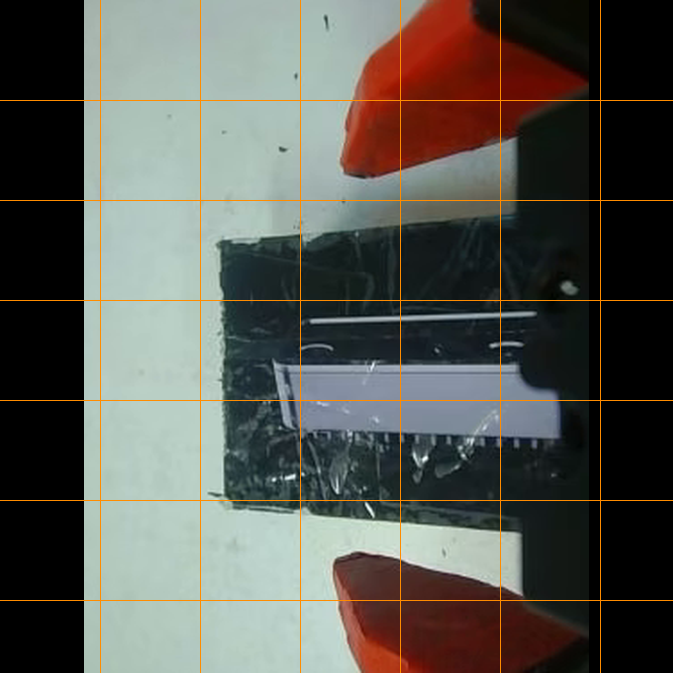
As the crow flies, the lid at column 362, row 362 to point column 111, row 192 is 12.0 cm.
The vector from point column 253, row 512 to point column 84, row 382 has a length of 8.1 cm.
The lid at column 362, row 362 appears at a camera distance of 11.1 cm.
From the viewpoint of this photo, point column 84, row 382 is 19.9 cm away.
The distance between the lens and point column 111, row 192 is 18.7 cm.
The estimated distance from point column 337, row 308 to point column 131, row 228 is 10.0 cm.
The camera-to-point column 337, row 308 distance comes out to 11.4 cm.
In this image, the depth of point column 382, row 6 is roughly 13.5 cm.
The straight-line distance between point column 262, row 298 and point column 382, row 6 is 7.8 cm.
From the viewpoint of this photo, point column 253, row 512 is 16.3 cm away.
